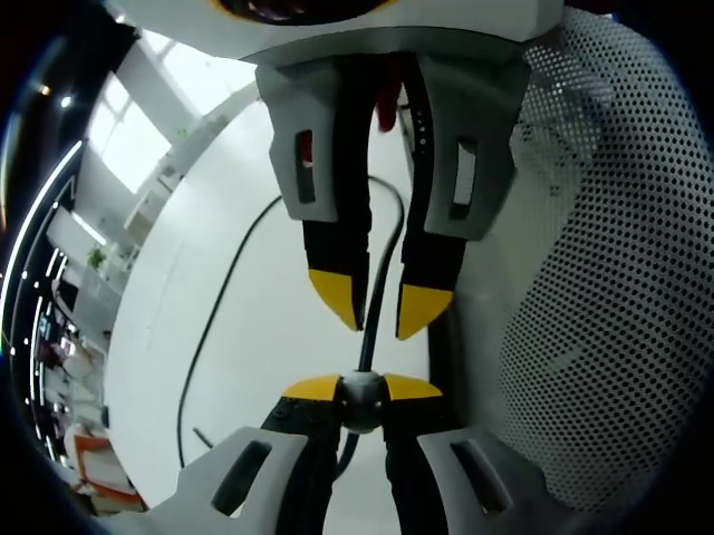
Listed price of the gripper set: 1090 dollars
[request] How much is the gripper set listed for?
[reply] 1090 dollars
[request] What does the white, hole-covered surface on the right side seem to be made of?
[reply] White mesh or perforated material
[request] What's the distance from my viewpoint to the spot near [362, 400] (centimeters)?
[reply] 9.0 centimeters
[request] depth of the spot at [376, 233]
Use centimeters.
[reply] 26.7 centimeters
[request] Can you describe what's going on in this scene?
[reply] Two grippers with yellow tips are working above a white table, and a black cable runs between them. The lower one is holding a small grey piece on the cable. A bright room with windows, ceiling lights and some furniture can be seen in the background.
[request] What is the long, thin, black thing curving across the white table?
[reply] A black cable
